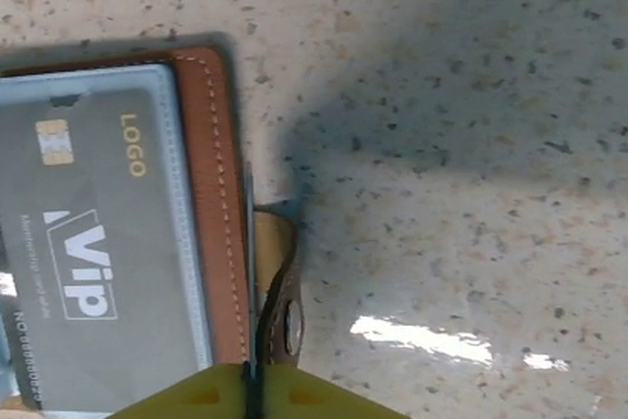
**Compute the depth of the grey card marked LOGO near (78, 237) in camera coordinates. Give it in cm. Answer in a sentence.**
From where the picture was taken, the grey card marked LOGO near (78, 237) is about 15 centimetres away.

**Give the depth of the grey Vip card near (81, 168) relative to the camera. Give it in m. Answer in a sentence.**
The estimated depth of the grey Vip card near (81, 168) from the camera is 0.15 metres.

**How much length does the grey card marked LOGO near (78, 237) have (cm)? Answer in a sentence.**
Along its longest axis, the grey card marked LOGO near (78, 237) measures 3 centimetres.

